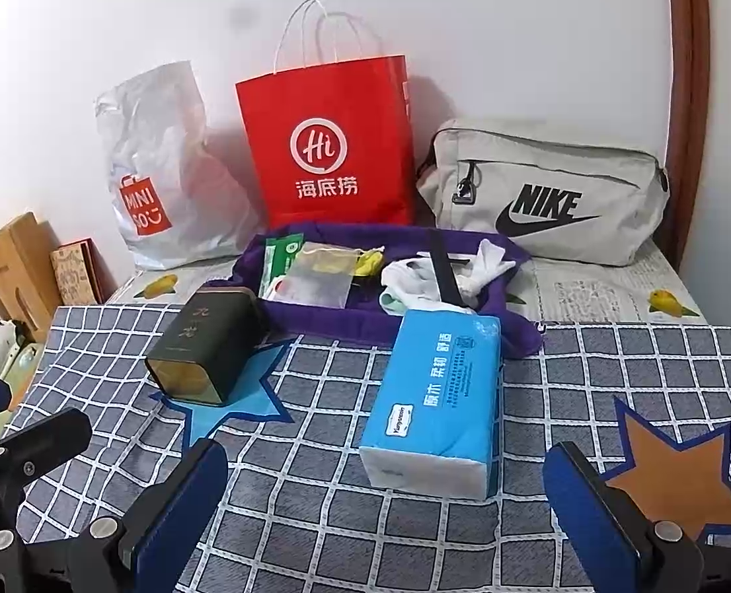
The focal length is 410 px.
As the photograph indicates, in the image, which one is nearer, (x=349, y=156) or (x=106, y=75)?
(x=349, y=156)

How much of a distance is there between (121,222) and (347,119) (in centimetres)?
41.2

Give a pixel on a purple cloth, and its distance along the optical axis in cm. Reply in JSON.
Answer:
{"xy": [325, 317], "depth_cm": 42.5}

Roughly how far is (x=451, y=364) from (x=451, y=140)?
368 millimetres

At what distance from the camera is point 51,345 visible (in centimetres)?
51.4

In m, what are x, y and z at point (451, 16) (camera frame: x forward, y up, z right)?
(0.522, 0.447, 0.128)

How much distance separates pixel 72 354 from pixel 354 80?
1.805 feet

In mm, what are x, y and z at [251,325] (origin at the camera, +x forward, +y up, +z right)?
(432, -31, -125)

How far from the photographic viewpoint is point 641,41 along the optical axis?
0.469 metres

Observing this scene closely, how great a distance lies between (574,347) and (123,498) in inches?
17.79

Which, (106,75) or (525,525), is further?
(106,75)

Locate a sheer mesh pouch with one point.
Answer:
(322,278)

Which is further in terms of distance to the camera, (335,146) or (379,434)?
(335,146)

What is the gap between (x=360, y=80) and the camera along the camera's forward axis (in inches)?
19.23

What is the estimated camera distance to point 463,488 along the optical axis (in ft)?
0.840

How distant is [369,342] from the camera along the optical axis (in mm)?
421

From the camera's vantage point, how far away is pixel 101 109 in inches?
18.21

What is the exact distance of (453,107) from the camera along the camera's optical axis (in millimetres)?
608

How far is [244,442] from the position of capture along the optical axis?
33.3cm
